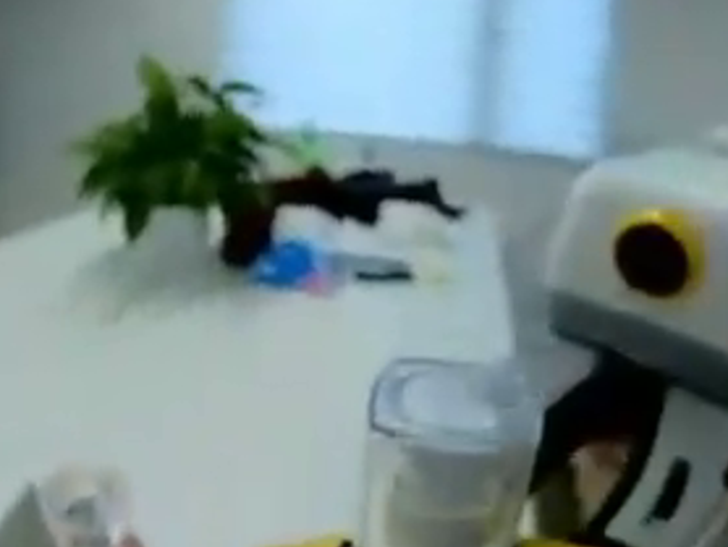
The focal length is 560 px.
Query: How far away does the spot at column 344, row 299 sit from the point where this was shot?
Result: 90.0 cm.
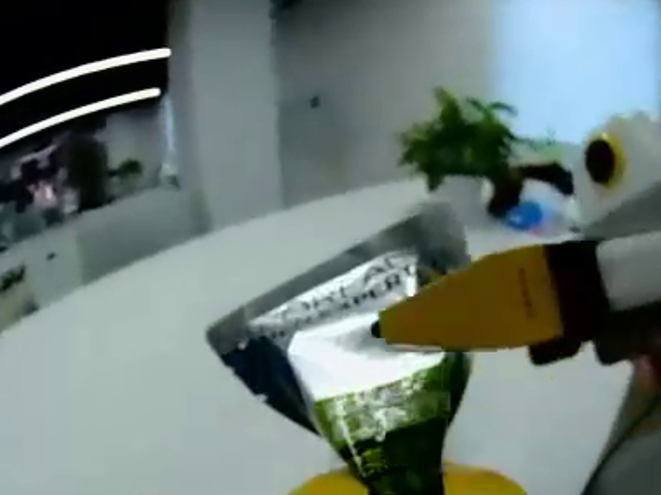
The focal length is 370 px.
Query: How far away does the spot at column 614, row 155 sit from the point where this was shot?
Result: 12.9 cm.
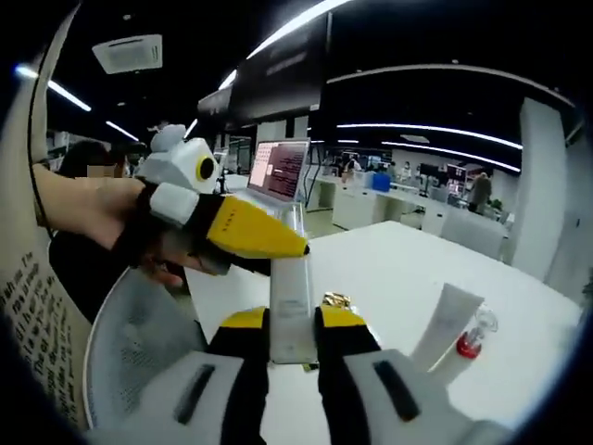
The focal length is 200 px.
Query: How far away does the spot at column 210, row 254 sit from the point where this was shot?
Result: 15.5 cm.
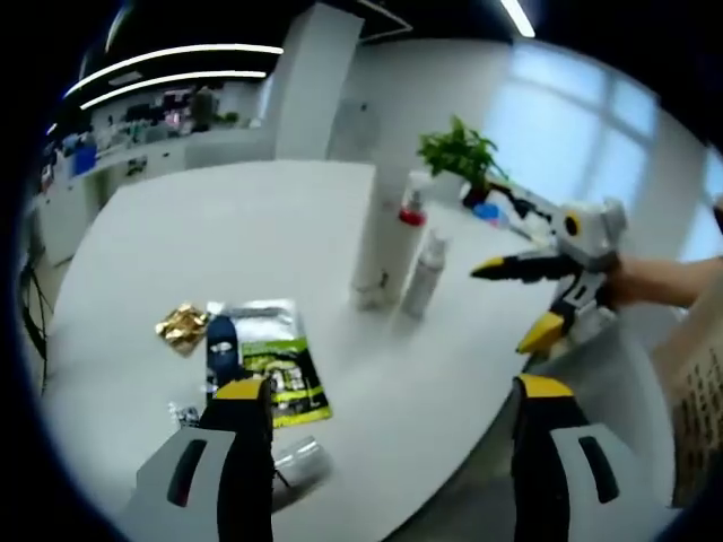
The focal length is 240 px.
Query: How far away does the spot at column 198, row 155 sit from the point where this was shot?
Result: 74.8 cm.
